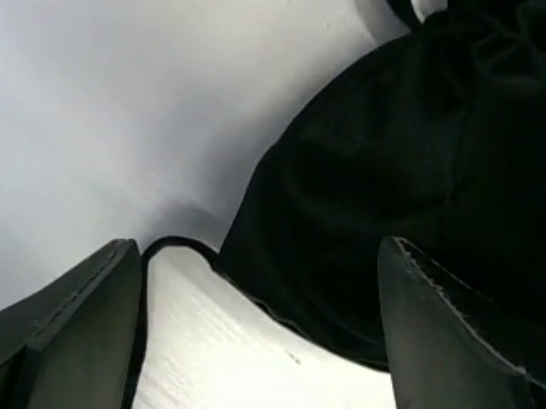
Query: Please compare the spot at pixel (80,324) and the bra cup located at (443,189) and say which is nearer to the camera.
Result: the spot at pixel (80,324)
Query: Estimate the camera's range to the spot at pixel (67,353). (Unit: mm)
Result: 96 millimetres
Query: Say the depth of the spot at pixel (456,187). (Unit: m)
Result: 0.232 metres
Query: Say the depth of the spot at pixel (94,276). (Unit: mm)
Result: 118 millimetres
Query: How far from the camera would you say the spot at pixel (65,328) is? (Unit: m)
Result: 0.095 metres
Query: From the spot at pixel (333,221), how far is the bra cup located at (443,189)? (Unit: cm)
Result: 4.1 centimetres
